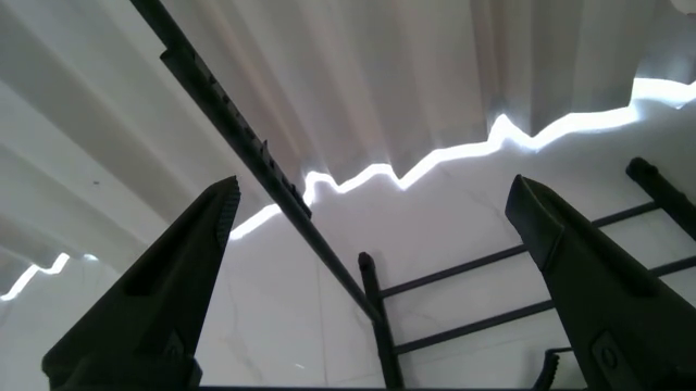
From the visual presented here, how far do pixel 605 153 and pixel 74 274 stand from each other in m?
1.711

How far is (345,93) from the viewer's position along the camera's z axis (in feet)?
2.827

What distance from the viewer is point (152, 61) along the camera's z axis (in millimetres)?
734

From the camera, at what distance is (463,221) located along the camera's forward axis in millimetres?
928

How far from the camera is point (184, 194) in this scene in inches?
40.23

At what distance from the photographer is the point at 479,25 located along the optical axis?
0.778 metres

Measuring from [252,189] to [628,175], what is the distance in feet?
3.210

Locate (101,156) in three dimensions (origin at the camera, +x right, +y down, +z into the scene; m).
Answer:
(-0.604, -0.102, 0.879)

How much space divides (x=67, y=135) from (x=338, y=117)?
0.639 meters

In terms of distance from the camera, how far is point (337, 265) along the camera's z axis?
60.6 centimetres

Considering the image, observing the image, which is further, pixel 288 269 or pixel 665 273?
pixel 288 269

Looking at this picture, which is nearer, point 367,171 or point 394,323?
point 394,323

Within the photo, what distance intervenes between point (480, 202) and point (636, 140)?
0.419m

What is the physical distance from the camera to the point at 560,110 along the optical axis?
97.6cm

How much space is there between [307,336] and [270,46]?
69.0 centimetres

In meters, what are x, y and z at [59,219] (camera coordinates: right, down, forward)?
(-0.810, 0.064, 1.002)

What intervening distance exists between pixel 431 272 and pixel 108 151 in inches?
33.71

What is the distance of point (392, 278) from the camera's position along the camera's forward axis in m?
0.904

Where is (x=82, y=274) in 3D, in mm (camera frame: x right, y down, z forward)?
(-919, 270, 1238)

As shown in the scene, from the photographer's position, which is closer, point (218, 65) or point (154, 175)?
point (218, 65)

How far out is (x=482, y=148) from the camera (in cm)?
102.3
